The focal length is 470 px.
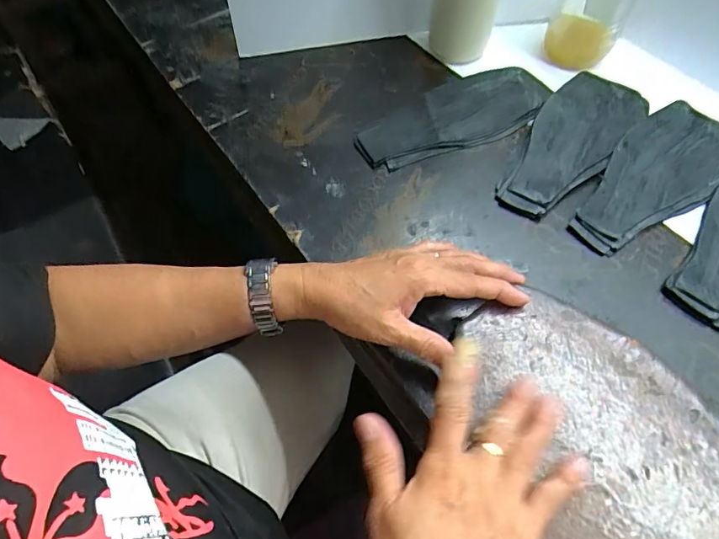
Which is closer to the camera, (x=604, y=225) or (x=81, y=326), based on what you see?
(x=81, y=326)

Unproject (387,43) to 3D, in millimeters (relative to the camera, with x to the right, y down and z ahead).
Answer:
(30, -260, 554)

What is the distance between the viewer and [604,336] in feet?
1.159

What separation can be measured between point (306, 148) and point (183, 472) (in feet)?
1.025

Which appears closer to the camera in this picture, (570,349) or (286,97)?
(570,349)

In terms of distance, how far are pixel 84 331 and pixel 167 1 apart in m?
0.590

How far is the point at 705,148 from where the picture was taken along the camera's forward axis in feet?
1.486

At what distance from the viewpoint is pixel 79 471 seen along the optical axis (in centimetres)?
20.2

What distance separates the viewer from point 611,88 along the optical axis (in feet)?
1.590

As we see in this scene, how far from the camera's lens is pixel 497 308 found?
362 millimetres

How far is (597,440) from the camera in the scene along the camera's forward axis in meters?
0.317

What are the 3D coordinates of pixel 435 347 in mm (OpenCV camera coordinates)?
(52, 55, 334)

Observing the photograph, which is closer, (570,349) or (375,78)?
(570,349)

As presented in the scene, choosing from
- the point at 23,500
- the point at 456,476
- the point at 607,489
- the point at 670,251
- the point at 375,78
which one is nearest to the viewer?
the point at 23,500

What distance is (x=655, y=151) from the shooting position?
452mm

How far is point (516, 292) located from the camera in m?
0.353

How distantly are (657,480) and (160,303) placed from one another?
1.150 ft

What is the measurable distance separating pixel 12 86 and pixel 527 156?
1.098 metres

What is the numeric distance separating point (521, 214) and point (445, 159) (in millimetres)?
91

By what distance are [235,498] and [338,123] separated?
35.6 cm

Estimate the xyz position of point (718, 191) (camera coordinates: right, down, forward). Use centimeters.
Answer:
(30.7, -6.6, 43.0)

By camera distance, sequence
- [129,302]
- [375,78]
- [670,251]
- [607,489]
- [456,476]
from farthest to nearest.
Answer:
[375,78]
[670,251]
[129,302]
[607,489]
[456,476]

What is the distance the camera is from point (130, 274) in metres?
0.344
